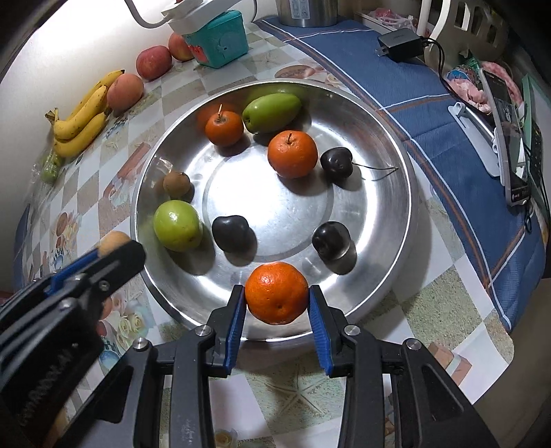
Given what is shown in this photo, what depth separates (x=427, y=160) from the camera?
15.9 centimetres

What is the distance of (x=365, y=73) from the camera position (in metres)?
0.198

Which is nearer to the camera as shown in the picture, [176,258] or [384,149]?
[384,149]

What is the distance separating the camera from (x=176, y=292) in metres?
0.145

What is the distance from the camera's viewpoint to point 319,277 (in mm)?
153

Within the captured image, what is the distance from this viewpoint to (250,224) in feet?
0.563

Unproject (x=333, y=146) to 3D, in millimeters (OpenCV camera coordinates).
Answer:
(54, -82, 176)

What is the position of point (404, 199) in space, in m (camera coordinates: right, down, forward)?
(0.093, -0.027, 0.128)

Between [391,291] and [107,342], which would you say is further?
[107,342]

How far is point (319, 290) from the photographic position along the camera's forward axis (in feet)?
0.366

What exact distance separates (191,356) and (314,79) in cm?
28.6

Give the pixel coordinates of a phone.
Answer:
[510, 138]

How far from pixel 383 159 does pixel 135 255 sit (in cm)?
18.7

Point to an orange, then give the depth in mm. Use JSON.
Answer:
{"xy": [276, 292], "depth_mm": 106}

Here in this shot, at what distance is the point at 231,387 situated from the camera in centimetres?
13.9

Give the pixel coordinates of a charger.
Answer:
(401, 45)

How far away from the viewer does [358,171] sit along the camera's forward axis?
166 mm

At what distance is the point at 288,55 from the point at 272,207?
24.9cm

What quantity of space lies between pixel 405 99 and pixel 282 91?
0.511ft

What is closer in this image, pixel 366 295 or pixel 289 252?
pixel 366 295
